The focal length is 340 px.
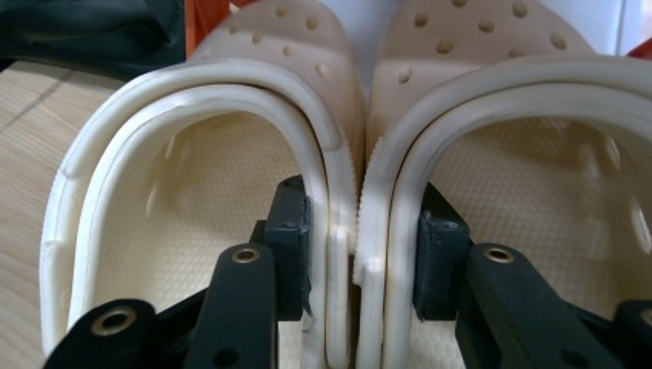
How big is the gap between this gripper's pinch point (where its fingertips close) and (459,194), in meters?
0.08

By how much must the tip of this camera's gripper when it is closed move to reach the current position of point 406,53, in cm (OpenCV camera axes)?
(2.2, -5.5, 1.2)

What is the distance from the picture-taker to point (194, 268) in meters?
0.17

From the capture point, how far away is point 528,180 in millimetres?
161

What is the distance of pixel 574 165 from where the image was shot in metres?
0.15

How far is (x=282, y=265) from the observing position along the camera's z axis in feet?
0.26

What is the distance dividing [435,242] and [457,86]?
3.4 centimetres

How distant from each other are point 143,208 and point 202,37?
112 mm

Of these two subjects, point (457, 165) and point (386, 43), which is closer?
point (386, 43)

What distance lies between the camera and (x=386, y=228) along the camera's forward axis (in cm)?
8.4

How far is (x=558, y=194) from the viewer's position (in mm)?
152

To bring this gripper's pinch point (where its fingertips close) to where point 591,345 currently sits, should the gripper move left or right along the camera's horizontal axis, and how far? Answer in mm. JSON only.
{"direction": "right", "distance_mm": 31}

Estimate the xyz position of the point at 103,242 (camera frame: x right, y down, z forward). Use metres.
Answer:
(-0.068, 0.018, 0.102)

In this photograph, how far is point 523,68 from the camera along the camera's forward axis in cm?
7.0

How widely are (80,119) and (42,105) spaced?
1.93 inches

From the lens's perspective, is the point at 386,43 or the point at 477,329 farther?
the point at 386,43

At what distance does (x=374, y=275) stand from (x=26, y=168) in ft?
0.92

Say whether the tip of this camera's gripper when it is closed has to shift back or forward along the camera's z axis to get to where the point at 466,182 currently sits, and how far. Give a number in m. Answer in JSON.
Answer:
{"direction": "forward", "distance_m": 0.053}

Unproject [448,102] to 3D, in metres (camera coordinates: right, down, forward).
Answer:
(0.027, -0.018, 0.073)

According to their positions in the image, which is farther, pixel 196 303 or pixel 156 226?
pixel 156 226

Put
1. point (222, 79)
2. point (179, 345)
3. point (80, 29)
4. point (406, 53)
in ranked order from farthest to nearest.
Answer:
point (80, 29) > point (406, 53) > point (222, 79) > point (179, 345)

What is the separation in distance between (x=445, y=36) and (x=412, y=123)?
68 millimetres

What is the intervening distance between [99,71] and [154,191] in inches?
7.21

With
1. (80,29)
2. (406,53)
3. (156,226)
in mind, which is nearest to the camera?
(406,53)

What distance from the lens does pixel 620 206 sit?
0.418 ft

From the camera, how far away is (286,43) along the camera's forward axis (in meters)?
0.14

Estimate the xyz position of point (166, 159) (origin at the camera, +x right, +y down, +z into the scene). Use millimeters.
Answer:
(-76, -12, 160)
